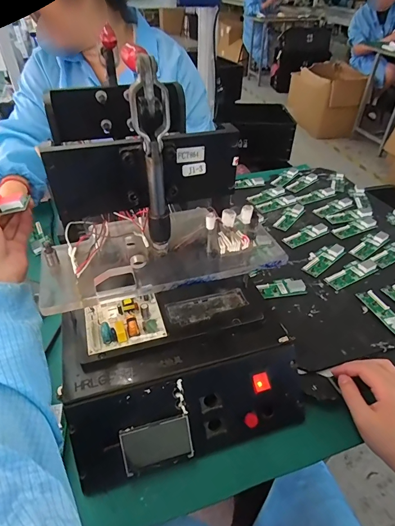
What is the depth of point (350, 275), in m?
0.584
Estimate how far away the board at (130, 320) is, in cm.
40.3
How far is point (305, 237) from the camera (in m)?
0.671
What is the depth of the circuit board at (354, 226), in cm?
69.8
